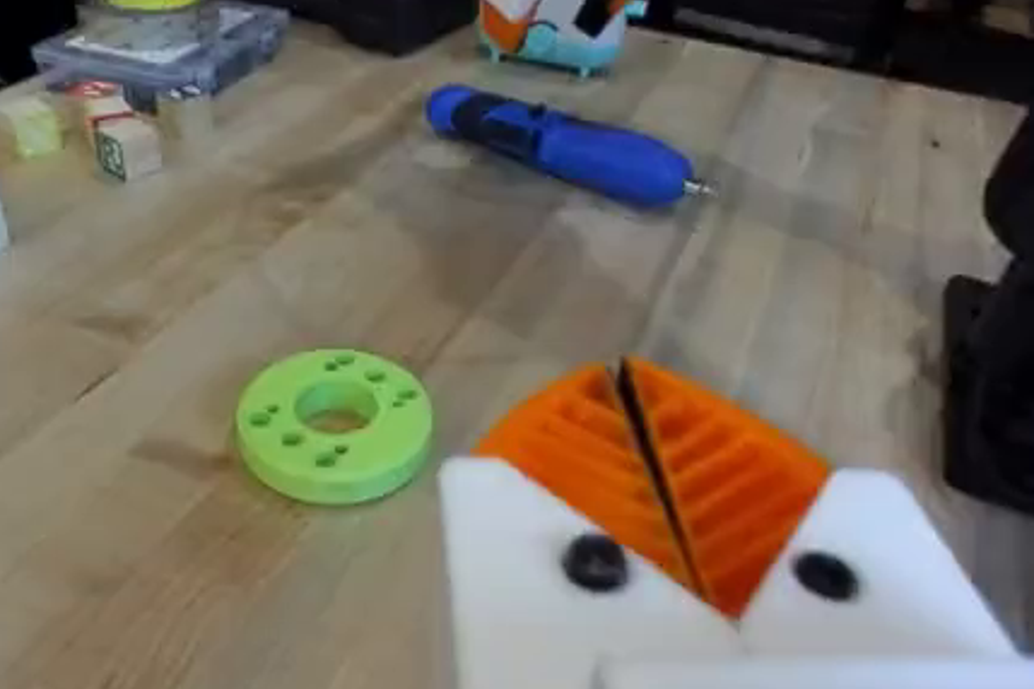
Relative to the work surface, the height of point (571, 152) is 3 cm.
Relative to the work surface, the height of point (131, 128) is 3 cm.
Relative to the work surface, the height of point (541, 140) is 3 cm.
